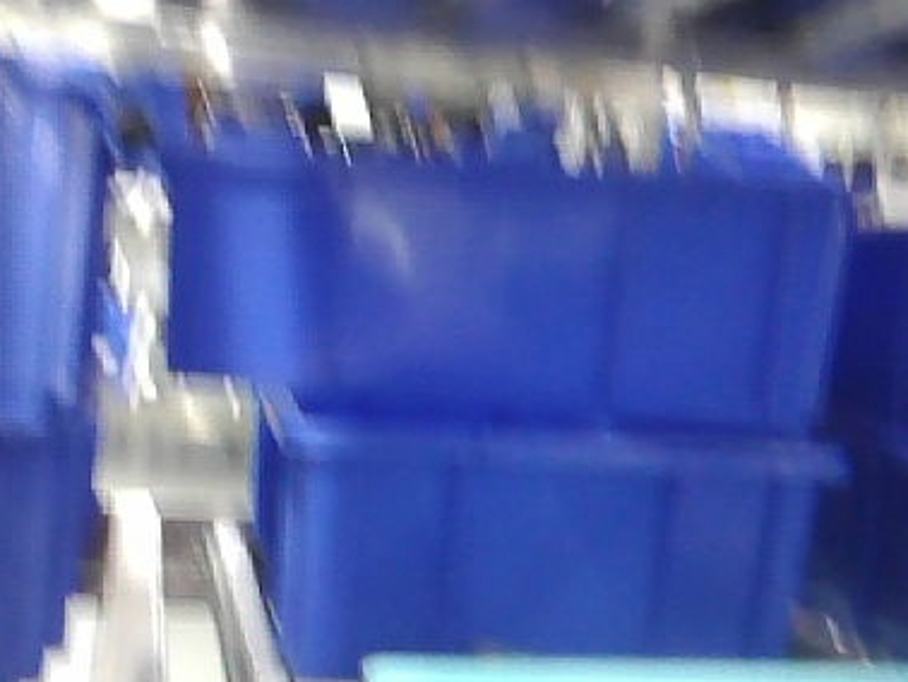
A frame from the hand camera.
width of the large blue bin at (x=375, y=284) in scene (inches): 6.3
